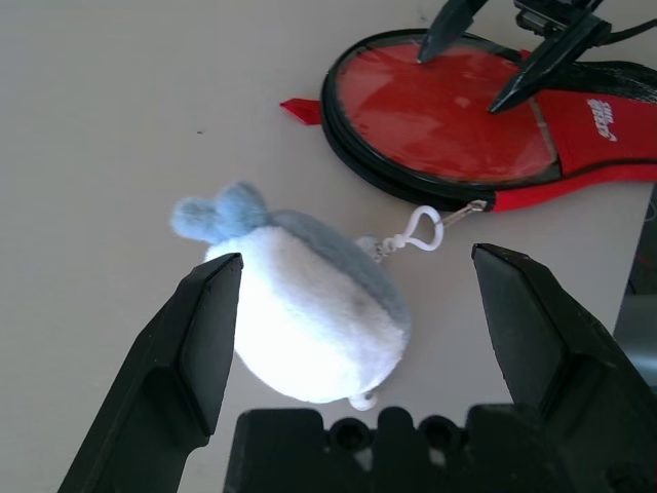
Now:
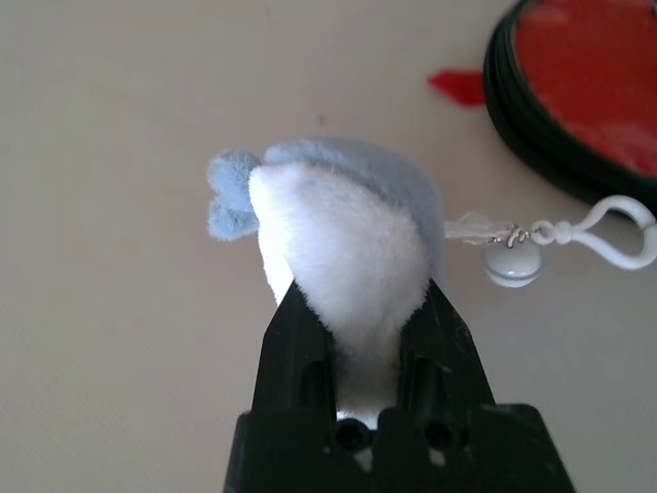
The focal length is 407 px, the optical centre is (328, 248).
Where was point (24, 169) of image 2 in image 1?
out of view
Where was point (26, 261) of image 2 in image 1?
out of view
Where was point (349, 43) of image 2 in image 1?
[219, 76]
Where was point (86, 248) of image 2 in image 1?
out of view
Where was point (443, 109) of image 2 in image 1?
[290, 126]
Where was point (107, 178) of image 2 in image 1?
out of view
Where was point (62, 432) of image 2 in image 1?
out of view
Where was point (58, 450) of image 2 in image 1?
out of view
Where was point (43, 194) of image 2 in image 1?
out of view
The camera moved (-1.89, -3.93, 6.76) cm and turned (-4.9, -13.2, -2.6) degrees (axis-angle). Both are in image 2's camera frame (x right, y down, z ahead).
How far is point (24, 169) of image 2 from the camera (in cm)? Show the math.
In image 1: out of view, so can't triangulate
Estimated depth ≈ 23.3 cm
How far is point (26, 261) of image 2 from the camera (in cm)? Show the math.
In image 1: out of view, so can't triangulate
Estimated depth ≈ 20.4 cm
